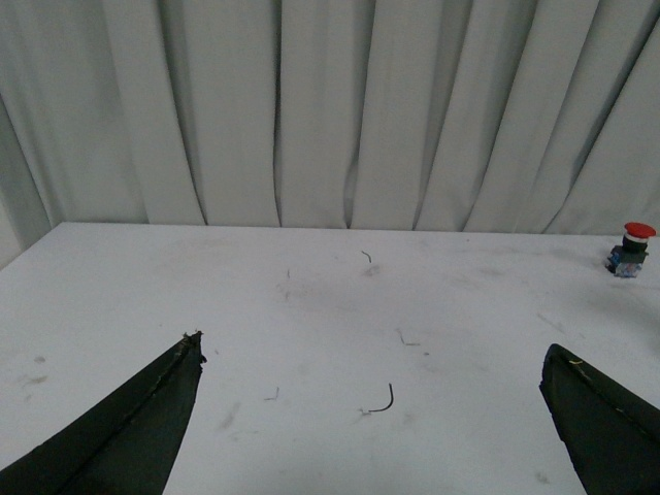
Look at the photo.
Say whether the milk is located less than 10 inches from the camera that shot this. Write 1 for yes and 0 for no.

I can't find the milk in this picture.

Give the depth of the red button relative to the camera. Measure in inches. No need to be exact. Answer in a sentence.

The picture puts the red button at a depth of 23 inches.

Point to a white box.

I don't see the white box anywhere in the frame.

Do you have the bare white table in sight? Write 1 for yes and 0 for no.

1

